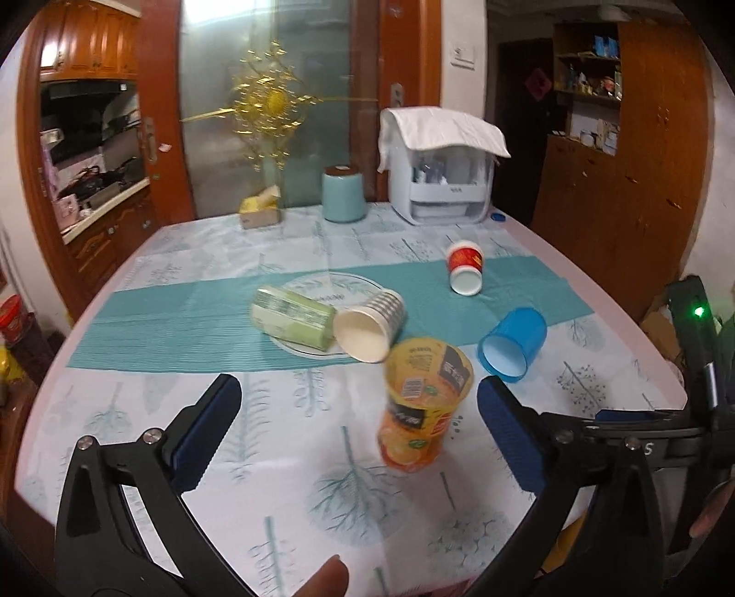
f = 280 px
As the crow flies, the white covered rack near 441,170 to the teal canister near 342,195 is 26.1 cm.
Given the point at 389,151 and the point at 507,91, the farther one from the lens is the point at 507,91.
Of the white covered rack near 441,170 and the point at 232,341, the one in front from the camera's view is the point at 232,341.
In this photo, of the teal canister near 342,195 and the point at 266,303, the one closer to the camera is the point at 266,303.
